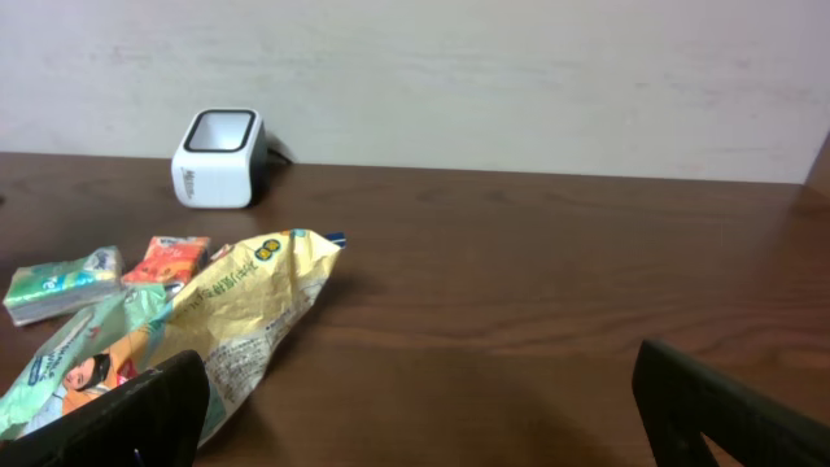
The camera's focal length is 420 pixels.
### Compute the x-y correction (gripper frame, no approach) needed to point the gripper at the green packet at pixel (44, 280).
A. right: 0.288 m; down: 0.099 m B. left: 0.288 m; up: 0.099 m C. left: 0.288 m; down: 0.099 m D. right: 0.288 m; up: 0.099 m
C.

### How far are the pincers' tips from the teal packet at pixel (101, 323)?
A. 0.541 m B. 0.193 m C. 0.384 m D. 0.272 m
D.

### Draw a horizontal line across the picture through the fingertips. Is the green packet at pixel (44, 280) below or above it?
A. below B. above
B.

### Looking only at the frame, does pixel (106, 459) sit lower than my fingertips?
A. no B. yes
B.

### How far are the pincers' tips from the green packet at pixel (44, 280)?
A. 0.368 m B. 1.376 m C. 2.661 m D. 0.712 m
A.

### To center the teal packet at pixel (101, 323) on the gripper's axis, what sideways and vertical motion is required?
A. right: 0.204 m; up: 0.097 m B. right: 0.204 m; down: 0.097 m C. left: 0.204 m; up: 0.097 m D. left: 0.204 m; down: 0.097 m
D.

